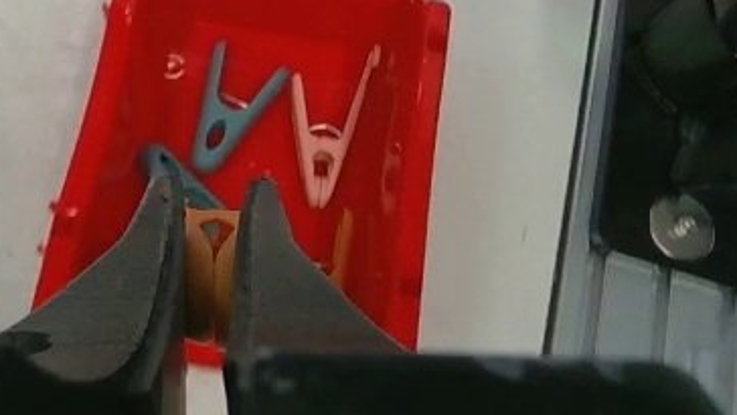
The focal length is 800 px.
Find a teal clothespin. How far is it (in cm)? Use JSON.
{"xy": [233, 112], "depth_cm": 33.5}
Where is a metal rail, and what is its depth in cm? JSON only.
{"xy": [600, 53], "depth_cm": 37.9}
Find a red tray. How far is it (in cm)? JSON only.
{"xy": [150, 43], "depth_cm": 31.2}
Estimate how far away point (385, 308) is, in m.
0.256
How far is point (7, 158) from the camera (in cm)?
33.7
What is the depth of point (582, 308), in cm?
33.5
